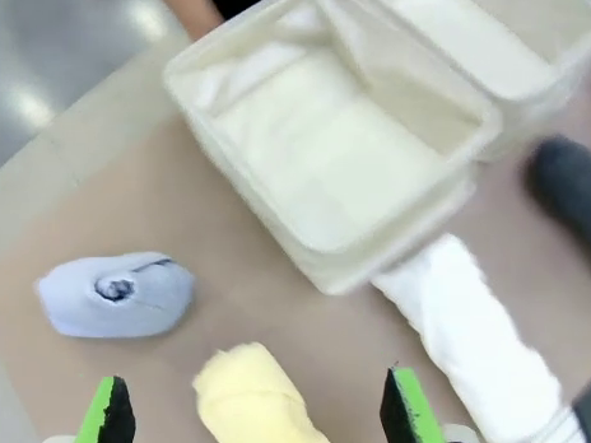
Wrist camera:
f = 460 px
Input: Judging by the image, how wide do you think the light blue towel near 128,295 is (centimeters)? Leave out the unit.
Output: 8.9
